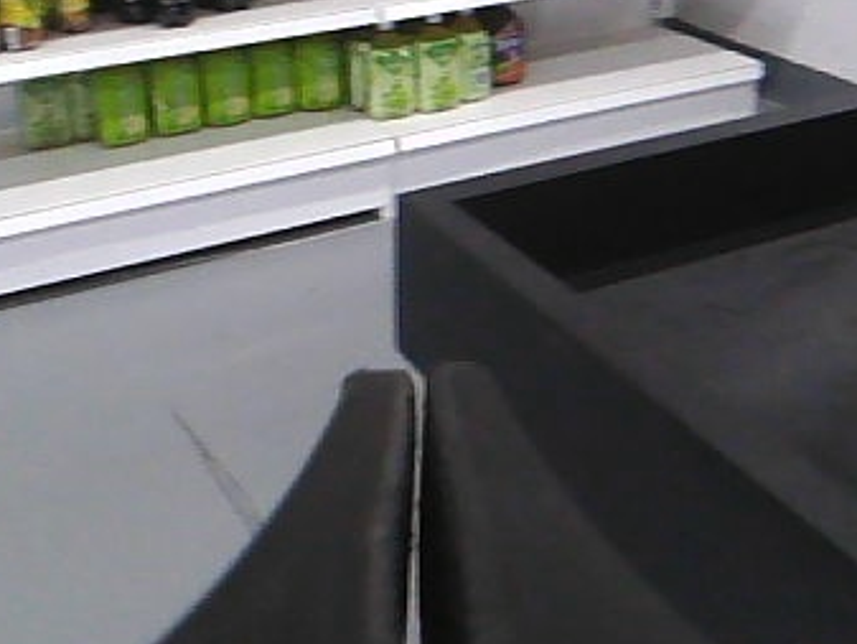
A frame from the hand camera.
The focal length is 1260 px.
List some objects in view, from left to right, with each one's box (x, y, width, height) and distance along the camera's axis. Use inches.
- green beverage can: [18, 79, 56, 71], 97.5 in
- green beverage can: [89, 66, 61, 82], 96.5 in
- green beverage can: [150, 56, 53, 79], 98.2 in
- green beverage can: [198, 48, 54, 79], 99.7 in
- green beverage can: [252, 41, 46, 76], 101.1 in
- green beverage can: [295, 33, 51, 79], 102.5 in

